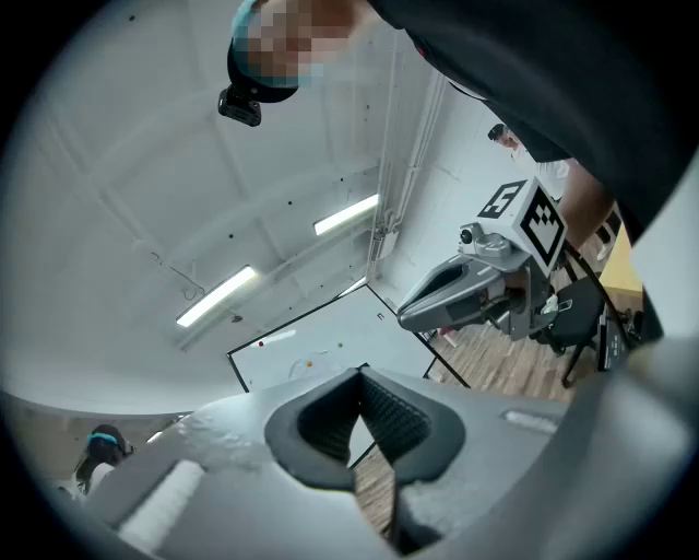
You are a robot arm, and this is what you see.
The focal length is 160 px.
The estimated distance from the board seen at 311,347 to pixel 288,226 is 2.42 metres.
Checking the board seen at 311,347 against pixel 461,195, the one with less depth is the board seen at 311,347.
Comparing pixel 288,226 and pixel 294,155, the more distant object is pixel 288,226.
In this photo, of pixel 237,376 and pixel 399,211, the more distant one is pixel 399,211.
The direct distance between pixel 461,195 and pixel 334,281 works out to 3.74 metres.
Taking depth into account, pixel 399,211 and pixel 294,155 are 2.30 metres apart.
